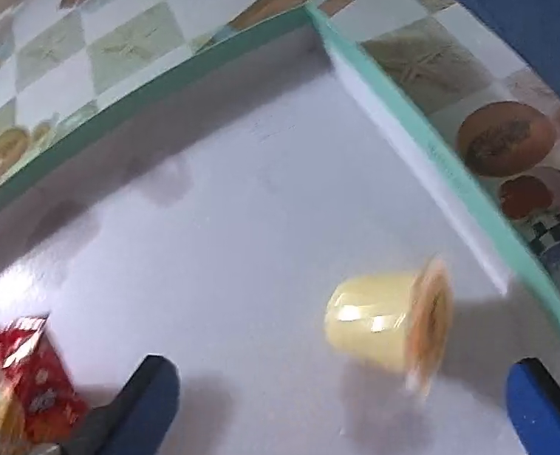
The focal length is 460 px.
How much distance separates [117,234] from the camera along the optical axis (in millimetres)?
219

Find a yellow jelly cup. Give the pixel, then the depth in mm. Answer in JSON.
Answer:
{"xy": [381, 318], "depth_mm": 142}

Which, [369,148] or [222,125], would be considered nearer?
[369,148]

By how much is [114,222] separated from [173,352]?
7.6cm

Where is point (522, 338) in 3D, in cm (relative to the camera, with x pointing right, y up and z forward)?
(9.4, -4.4, 15.6)

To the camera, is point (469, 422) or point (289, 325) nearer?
point (469, 422)

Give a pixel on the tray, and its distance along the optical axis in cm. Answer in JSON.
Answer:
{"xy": [447, 156], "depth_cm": 16.6}

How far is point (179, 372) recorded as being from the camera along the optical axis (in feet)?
0.60

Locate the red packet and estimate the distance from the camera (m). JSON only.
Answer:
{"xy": [12, 386], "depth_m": 0.155}

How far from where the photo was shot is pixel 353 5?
0.25 metres

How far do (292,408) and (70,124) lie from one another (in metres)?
0.21

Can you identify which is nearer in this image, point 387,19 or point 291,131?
point 291,131

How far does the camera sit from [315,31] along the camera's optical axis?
0.22m

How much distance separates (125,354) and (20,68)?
25.8 centimetres

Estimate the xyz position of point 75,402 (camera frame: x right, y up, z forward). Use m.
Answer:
(-0.092, -0.076, 0.176)

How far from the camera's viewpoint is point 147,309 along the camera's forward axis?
0.20m

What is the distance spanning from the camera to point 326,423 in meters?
0.16

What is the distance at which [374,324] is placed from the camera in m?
0.14

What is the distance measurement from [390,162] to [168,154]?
0.369ft

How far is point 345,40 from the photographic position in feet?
0.65
